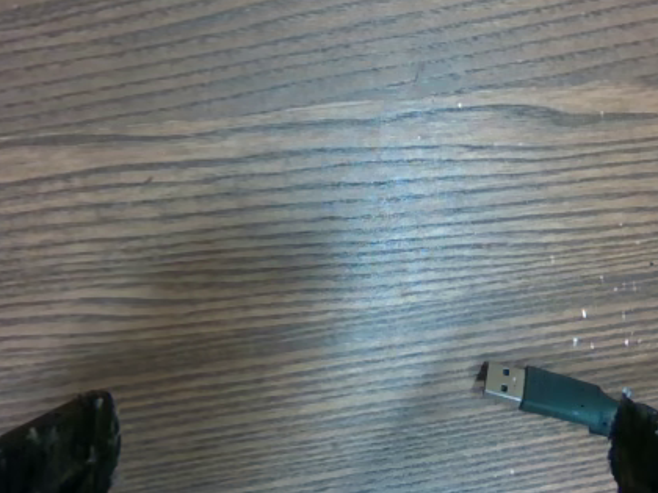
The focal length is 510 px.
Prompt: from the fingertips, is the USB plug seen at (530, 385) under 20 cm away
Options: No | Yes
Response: Yes

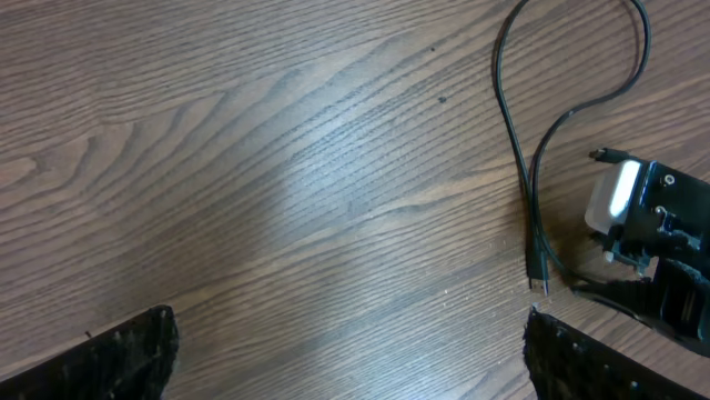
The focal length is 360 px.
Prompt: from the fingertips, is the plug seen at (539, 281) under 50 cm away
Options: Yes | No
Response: Yes

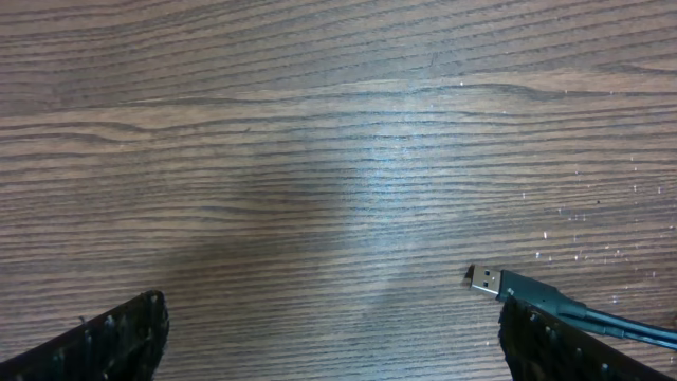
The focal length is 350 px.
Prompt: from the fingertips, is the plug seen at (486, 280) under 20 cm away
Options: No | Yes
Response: Yes

